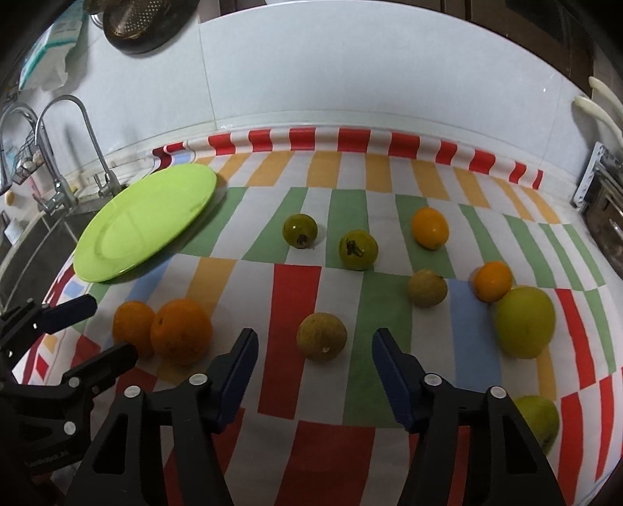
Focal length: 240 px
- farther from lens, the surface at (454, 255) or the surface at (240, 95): the surface at (240, 95)
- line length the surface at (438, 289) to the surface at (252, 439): 14.6 cm
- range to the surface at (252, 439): 10.5 cm
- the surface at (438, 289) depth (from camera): 14.3 cm
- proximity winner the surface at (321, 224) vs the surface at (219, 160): the surface at (321, 224)
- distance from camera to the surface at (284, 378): 12.9 cm
